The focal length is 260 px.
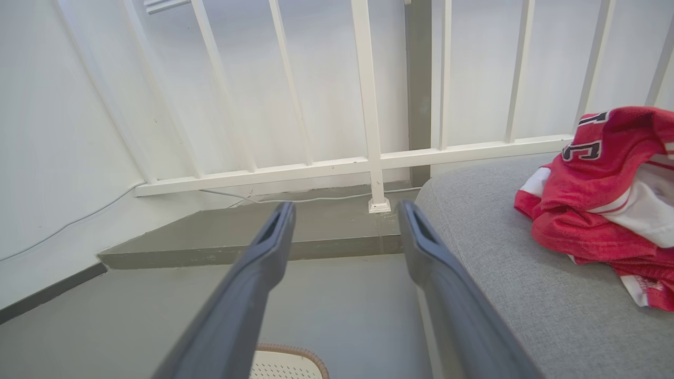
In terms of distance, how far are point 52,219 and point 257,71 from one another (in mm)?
809

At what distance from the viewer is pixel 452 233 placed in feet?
1.165

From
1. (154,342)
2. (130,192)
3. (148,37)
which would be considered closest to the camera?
(154,342)

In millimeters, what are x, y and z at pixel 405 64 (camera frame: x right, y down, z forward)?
(231, -421, 865)

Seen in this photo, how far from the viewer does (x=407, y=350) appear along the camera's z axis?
52.5 centimetres

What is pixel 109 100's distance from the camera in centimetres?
75.3

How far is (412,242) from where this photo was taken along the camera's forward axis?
8.8cm

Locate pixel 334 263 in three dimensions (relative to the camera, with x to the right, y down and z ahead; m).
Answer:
(-0.008, 0.223, 0.768)

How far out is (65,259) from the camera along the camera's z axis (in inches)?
32.12

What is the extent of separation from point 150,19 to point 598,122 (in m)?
1.156

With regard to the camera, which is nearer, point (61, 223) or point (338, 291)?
point (338, 291)

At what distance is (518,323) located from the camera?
226 mm

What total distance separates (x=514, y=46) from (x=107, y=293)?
1516 mm

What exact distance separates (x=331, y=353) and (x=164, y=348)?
42.0 cm

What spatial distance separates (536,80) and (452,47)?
292 millimetres

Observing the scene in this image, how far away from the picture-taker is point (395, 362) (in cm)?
50.9

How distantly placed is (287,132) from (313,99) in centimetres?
16.5

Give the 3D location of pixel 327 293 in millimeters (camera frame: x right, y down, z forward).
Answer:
(-25, 278, 682)

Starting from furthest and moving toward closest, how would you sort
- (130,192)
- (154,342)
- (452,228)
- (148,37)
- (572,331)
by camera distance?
(130,192) > (148,37) > (154,342) > (452,228) > (572,331)

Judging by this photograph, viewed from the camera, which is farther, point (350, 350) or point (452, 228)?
point (350, 350)

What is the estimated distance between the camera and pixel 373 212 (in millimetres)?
838

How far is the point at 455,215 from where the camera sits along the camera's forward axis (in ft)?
1.233

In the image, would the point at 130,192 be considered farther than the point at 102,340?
Yes
